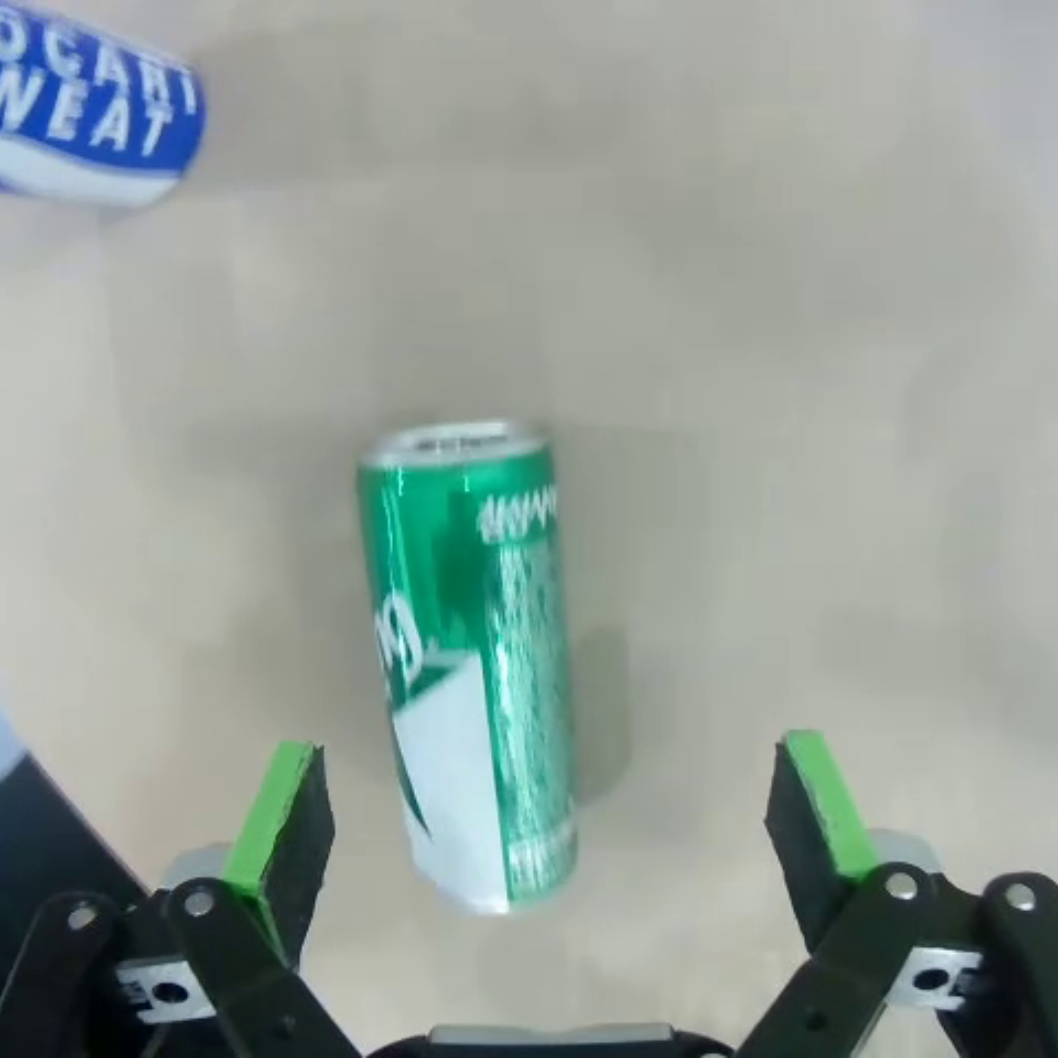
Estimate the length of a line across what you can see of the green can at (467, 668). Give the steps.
Actual size ≈ 4.9 cm
Edges: (385, 677), (567, 659)
Size in pixels = sqrt((567 - 385)^2 + (677 - 659)^2) = 183 px
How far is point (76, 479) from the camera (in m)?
0.262
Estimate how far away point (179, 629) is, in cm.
26.8
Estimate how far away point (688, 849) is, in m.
0.247
